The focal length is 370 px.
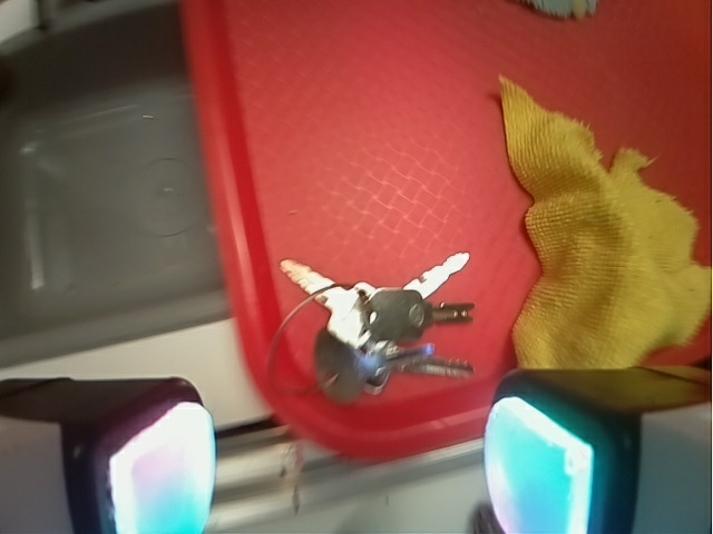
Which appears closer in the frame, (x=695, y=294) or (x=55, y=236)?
(x=695, y=294)

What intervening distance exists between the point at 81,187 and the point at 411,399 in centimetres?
20.7

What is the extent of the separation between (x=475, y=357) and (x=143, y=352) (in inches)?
6.59

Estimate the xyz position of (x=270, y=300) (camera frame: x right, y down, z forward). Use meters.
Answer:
(-0.033, 0.014, 0.179)

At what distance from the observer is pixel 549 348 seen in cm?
15.4

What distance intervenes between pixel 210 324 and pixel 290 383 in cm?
5.2

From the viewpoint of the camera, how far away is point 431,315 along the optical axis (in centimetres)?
17.9

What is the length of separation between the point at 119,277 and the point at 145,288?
0.016 metres

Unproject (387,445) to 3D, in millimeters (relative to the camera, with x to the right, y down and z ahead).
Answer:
(22, 78, 162)

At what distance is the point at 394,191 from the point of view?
187 millimetres

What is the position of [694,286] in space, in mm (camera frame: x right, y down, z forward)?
(169, 7, 158)

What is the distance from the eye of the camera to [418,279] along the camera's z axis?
7.15 inches

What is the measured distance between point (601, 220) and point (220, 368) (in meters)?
0.187

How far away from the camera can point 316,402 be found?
0.560 ft

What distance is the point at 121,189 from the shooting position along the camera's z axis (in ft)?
0.635

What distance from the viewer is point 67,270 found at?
18.9 centimetres

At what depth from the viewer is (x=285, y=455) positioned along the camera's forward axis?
0.592ft

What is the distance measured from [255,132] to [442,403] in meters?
0.165

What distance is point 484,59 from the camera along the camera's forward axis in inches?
7.63
